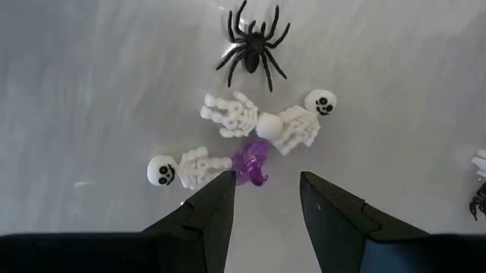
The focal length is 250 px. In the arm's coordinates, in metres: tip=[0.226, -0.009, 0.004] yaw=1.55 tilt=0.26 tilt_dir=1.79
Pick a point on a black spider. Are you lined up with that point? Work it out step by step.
Black spider: at (252, 46)
Where the gripper would land: (263, 176)
Offset right in the image ≈ -0.004 m
Offset up in the image ≈ 0.057 m
Image right, in the arm's axes = (cos(yaw), sin(yaw)) = (cos(1.55), sin(1.55)) = (0.021, 1.000)
Image up, in the arm's axes = (-sin(yaw), cos(yaw)) = (-1.000, 0.021)
Move = offset right * image right + offset up * image up = -0.004 * (0.021, 1.000) + 0.057 * (-1.000, 0.021) = (-0.057, -0.003) m
Target = tip + move = (0.226, -0.009) + (-0.057, -0.003) = (0.169, -0.012) m
Length of the move = sqrt((-0.057)^2 + (-0.003)^2) = 0.057 m
Lined up (within 0.02 m)? 0.057 >= 0.02, so no
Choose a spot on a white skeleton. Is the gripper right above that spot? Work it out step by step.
White skeleton: at (188, 168)
Where the gripper would land: (263, 176)
Offset right in the image ≈ -0.033 m
Offset up in the image ≈ 0.006 m
Image right, in the arm's axes = (cos(yaw), sin(yaw)) = (cos(1.55), sin(1.55)) = (0.021, 1.000)
Image up, in the arm's axes = (-sin(yaw), cos(yaw)) = (-1.000, 0.021)
Move = offset right * image right + offset up * image up = -0.033 * (0.021, 1.000) + 0.006 * (-1.000, 0.021) = (-0.007, -0.033) m
Target = tip + move = (0.226, -0.009) + (-0.007, -0.033) = (0.219, -0.042) m
Length of the move = sqrt((-0.007)^2 + (-0.033)^2) = 0.034 m
Lined up (within 0.02 m)? 0.034 >= 0.02, so no
